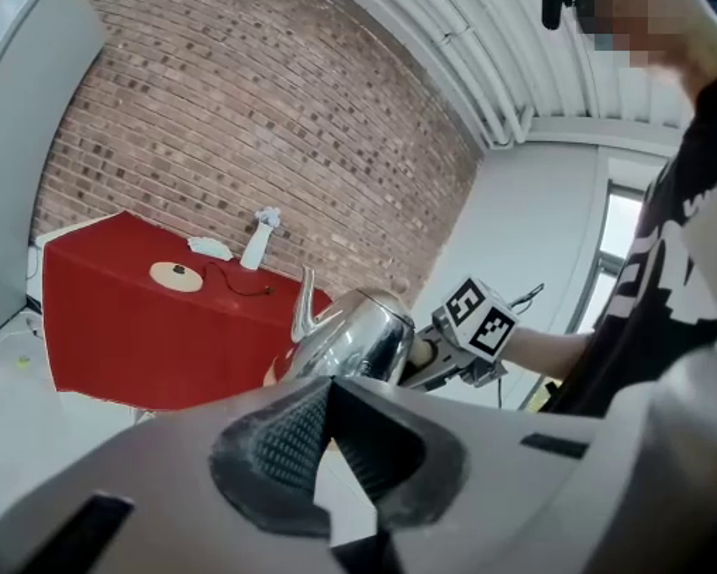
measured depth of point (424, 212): 1629 mm.
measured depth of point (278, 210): 989 mm.
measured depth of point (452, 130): 1489 mm.
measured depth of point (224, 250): 869 mm.
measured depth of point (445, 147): 1511 mm.
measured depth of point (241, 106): 730 mm.
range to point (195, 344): 496 mm.
